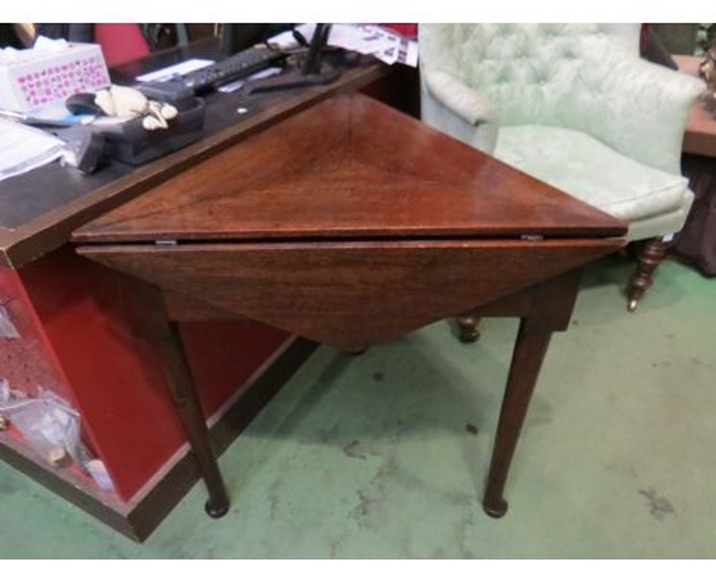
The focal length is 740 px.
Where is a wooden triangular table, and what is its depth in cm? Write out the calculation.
Location: (354, 246)
Opposite edges: (74, 237), (620, 246)
Size in pixels = sqrt((620 - 74)^2 + (246 - 237)^2) = 546 px
Real size: about 89.4 cm
Depth = focal length * real size / size in pixels = 740 * 89.4 / 546 = 121.2 cm
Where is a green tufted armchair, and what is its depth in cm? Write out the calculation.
Location: (569, 116)
Opposite edges: (423, 25), (692, 193)
Size in pixels = sqrt((692 - 423)^2 + (193 - 25)^2) = 317 px
Real size: about 84.4 cm
Depth = focal length * real size / size in pixels = 740 * 84.4 / 317 = 197.0 cm
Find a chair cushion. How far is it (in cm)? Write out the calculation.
Location: (591, 171)
Opposite edges: (497, 136), (687, 204)
Size in pixels = sqrt((687 - 497)^2 + (204 - 136)^2) = 202 px
Real size: about 50.9 cm
Depth = focal length * real size / size in pixels = 740 * 50.9 / 202 = 186.5 cm
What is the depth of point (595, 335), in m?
2.029
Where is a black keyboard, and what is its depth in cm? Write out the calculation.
Location: (230, 69)
Opposite edges: (172, 81), (280, 52)
Size in pixels = sqrt((280 - 172)^2 + (81 - 52)^2) = 112 px
Real size: about 25.7 cm
Depth = focal length * real size / size in pixels = 740 * 25.7 / 112 = 169.8 cm
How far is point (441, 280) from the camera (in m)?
1.197
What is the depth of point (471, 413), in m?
1.819
